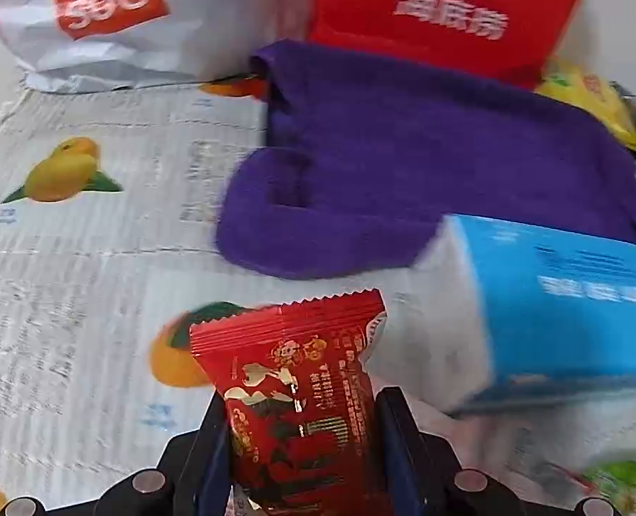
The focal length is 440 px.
Going straight from the fruit-print tablecloth located at x=45, y=305 to the red snack packet located at x=297, y=418 covers 17.6 cm.
The difference in camera distance, the fruit-print tablecloth located at x=45, y=305 minus the red snack packet located at x=297, y=418, is 10.3 cm.
Out of point x=87, y=178 and point x=483, y=437, closest to the camera is point x=483, y=437.
Point x=374, y=70 lies at roughly 35.7 cm from the camera.
Between point x=279, y=173 and point x=428, y=74, the object deeper in the scene is point x=428, y=74.
distance from point x=575, y=458 to point x=87, y=178 is roughly 34.7 cm
